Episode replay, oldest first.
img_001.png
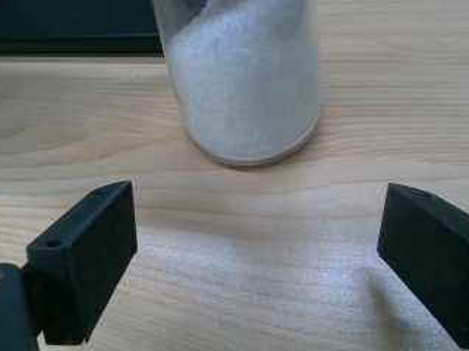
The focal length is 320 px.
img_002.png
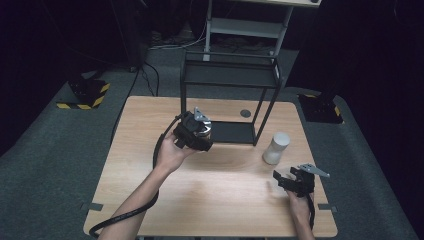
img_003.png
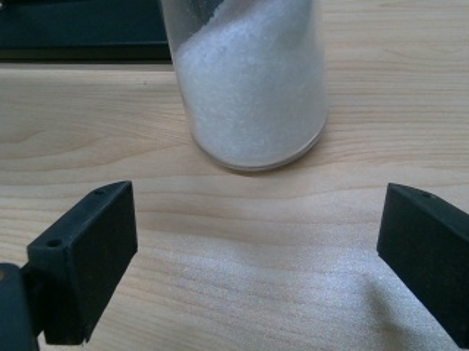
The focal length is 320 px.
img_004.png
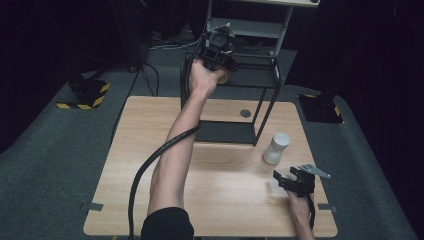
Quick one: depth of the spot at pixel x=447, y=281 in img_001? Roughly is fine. 7 cm
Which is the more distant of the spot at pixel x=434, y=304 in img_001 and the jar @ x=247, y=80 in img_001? the jar @ x=247, y=80 in img_001
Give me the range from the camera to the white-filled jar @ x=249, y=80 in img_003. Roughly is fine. 13 cm
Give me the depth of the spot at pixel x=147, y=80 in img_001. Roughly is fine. 24 cm
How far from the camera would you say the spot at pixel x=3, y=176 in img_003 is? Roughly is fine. 20 cm
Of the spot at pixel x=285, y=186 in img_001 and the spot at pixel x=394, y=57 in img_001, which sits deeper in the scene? the spot at pixel x=394, y=57 in img_001
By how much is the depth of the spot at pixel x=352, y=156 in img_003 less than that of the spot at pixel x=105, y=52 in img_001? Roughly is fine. 9 cm
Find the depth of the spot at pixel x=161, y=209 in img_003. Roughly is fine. 17 cm
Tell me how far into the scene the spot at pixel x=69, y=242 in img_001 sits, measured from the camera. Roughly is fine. 6 cm
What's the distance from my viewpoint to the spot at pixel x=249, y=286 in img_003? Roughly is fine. 13 cm
